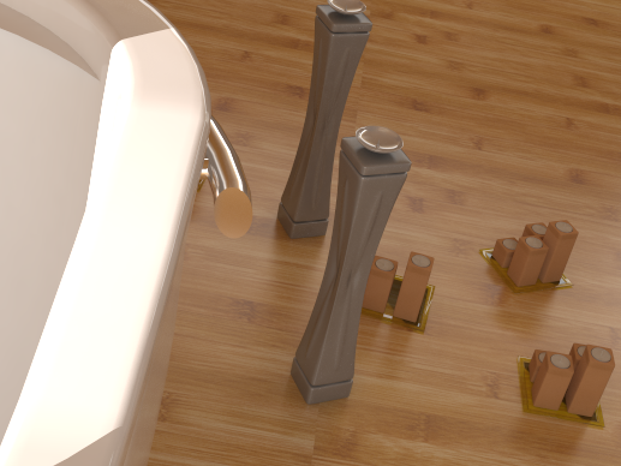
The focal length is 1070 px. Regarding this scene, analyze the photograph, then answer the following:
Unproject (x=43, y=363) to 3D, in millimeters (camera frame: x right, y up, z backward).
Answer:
(-207, -101, -839)

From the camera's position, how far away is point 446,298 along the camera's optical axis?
2.00 meters

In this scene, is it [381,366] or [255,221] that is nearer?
[381,366]

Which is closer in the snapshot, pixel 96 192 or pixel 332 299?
pixel 96 192

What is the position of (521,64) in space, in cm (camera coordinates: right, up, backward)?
(58, 46, -291)

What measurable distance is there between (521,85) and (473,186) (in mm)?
574

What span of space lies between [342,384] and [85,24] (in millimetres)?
780

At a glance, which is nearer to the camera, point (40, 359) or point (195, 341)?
point (40, 359)

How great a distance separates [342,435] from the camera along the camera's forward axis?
5.49ft

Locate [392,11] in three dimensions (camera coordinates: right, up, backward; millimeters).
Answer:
(235, 636, -3042)

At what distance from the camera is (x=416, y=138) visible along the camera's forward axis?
8.11 ft

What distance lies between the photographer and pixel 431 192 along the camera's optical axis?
7.52ft

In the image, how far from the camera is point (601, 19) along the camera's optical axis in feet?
10.8

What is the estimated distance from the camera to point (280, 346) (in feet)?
5.95

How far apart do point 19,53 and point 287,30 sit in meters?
1.61

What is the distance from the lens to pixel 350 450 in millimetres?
1649

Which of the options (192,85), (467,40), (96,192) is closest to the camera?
(96,192)

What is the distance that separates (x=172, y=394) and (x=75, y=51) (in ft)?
2.20

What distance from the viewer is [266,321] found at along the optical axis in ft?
6.10

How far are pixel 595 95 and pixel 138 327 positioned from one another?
2204mm

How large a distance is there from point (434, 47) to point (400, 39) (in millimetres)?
95

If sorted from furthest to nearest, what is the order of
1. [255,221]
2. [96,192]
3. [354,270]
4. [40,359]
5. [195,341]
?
[255,221] > [195,341] > [354,270] > [96,192] > [40,359]

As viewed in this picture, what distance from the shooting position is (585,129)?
105 inches
